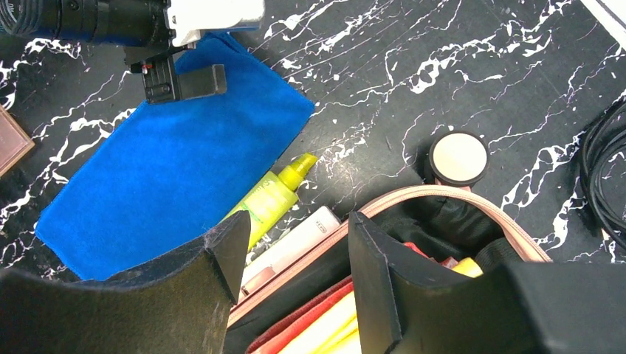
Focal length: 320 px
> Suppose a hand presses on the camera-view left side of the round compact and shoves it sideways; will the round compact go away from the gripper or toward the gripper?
away from the gripper
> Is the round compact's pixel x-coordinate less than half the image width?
no
